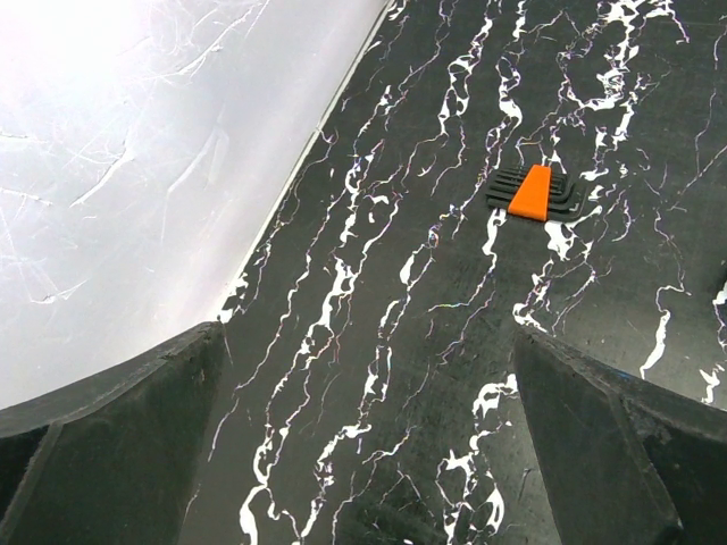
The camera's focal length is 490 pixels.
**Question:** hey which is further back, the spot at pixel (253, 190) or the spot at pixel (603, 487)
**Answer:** spot at pixel (253, 190)

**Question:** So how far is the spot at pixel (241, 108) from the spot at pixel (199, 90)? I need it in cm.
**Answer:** 5

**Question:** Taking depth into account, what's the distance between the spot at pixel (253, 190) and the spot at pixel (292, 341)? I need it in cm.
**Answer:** 16

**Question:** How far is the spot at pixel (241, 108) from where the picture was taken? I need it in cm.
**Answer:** 46

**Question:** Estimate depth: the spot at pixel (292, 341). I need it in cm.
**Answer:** 42

